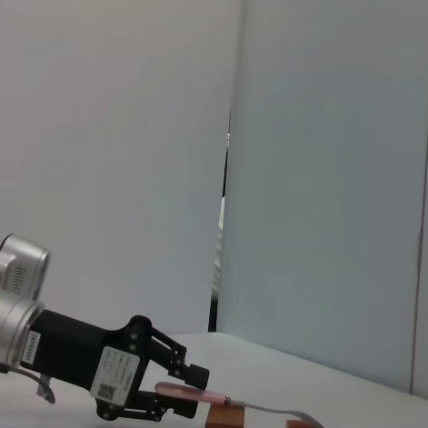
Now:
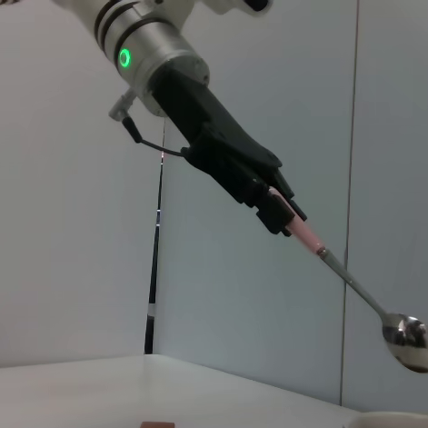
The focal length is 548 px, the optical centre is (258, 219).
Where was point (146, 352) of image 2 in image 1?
[210, 329]
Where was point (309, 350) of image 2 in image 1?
[379, 336]
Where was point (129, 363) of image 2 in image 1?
[195, 340]
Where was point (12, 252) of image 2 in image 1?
[85, 226]
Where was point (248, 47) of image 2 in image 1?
[322, 21]
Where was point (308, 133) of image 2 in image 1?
[384, 109]
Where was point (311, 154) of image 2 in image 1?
[386, 131]
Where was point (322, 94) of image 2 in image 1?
[400, 69]
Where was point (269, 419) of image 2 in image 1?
[338, 404]
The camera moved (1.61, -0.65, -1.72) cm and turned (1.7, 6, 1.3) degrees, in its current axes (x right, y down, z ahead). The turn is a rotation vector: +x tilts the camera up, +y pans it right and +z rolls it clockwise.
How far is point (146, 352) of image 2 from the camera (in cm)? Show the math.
Match in image 1: (210, 329)
Lens distortion: small
With the camera's turn undone = (210, 329) rotated by (-1.7, -6, -1.3) degrees = (154, 350)
Shift in x = 154 - 146 = 8 px, too small to triangulate
Estimated depth ~ 95.5 cm
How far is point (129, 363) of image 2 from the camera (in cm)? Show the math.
Match in image 1: (195, 340)
Lens distortion: small
With the camera's turn undone = (195, 340) rotated by (-1.7, -6, -1.3) degrees = (138, 362)
Shift in x = 138 - 129 = 9 px, too small to triangulate
Estimated depth ~ 86.0 cm
